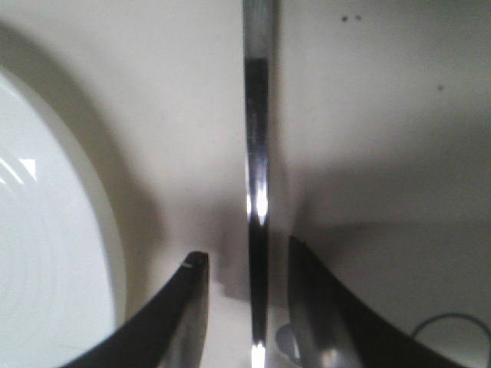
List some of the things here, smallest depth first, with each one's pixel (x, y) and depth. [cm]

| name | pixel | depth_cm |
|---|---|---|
| black cable | [482, 326] | 11.4 |
| white plate | [62, 274] | 15.4 |

